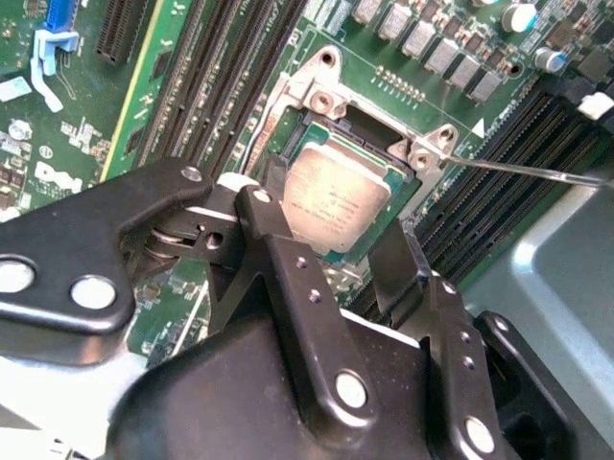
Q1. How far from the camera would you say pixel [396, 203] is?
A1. Maybe 6.6 in.

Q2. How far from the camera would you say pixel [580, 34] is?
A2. Maybe 5.2 in.

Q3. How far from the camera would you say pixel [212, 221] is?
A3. Maybe 4.0 in.

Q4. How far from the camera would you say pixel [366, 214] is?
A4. Maybe 6.3 in.

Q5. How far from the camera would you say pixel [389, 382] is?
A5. Maybe 3.0 in.

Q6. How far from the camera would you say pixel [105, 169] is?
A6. Maybe 4.8 in.

